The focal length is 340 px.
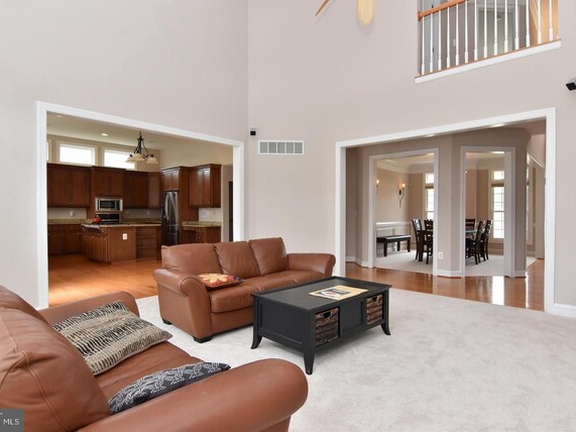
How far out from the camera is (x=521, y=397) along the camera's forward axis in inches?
87.5

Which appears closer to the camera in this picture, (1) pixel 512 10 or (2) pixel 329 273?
(2) pixel 329 273

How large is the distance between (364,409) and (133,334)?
1413mm

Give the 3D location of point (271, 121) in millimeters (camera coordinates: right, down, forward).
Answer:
(-294, -1684, 6060)

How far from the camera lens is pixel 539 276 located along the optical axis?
6.42 meters

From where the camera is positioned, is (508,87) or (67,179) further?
(67,179)

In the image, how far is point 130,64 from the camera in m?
4.43

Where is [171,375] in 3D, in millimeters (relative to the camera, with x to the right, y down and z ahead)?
(-395, 543, 1141)

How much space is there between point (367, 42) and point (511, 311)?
4477 millimetres

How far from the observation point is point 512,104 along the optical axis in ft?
14.3

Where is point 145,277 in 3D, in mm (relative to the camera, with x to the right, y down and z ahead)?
(-2484, 1063, 5842)

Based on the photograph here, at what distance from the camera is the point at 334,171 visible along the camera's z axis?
238 inches

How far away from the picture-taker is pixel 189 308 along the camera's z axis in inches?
117

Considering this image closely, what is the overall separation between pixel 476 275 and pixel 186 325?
5.62m

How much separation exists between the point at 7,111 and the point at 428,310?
17.0 ft

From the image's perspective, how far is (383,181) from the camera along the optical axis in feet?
35.7

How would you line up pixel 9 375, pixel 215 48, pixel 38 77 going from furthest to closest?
pixel 215 48 > pixel 38 77 > pixel 9 375

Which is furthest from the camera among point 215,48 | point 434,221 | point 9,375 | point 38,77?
point 434,221

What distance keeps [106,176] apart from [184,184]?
2282 millimetres

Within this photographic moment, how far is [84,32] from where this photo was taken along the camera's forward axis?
13.1ft

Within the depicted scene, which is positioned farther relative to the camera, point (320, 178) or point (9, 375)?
point (320, 178)

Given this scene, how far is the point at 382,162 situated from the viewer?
34.5ft

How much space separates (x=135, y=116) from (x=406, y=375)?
4.30 meters
